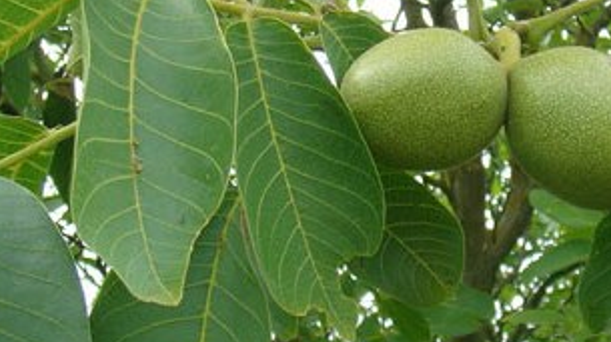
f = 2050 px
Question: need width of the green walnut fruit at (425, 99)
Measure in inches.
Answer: 1.7

